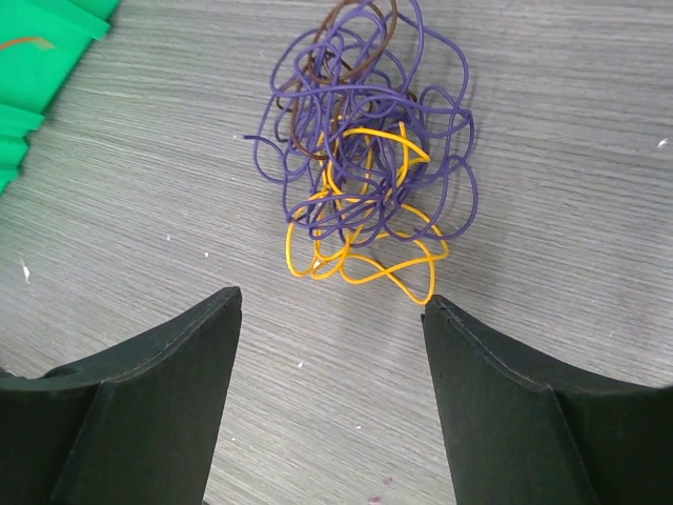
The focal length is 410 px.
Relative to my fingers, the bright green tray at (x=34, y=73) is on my left.
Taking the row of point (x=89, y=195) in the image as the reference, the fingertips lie below it.
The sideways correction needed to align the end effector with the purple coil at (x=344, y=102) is 0.005 m right.
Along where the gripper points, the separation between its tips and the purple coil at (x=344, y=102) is 0.086 m.
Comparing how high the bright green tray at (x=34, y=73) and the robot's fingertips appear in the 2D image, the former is higher.
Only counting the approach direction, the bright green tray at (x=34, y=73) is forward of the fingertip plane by 0.193 m.
